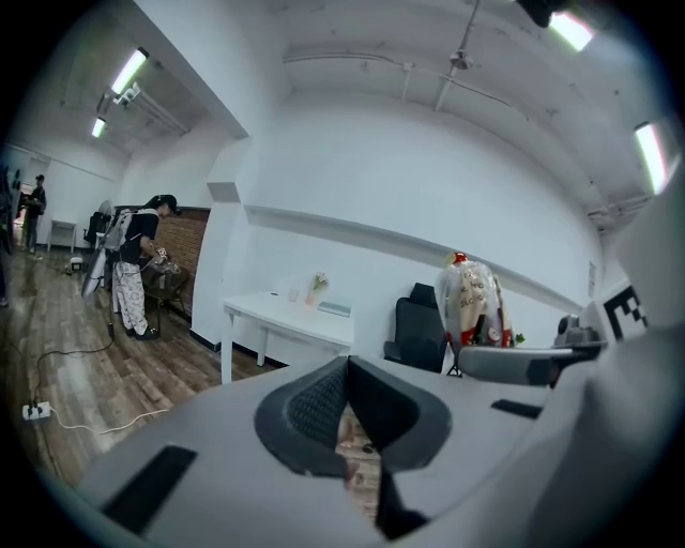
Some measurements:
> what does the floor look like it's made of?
wood planks, or something made to look like them
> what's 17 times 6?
102
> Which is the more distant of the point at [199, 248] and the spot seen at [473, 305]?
point at [199, 248]
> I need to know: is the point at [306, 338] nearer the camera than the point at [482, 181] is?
yes
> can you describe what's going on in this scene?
it's a fisheye view of a white-walled room with a wood-look floor, with a gripper close up at the bottom. a person in a black cap and patterned pants is bent over something on the left, and someone else stands farther back. there's also a white table with flowers on it and a black office chair by the wall.
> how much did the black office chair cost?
can't tell that from the photo
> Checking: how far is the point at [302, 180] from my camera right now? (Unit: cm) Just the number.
126.3
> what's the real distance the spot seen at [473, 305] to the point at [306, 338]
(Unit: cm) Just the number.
77.2
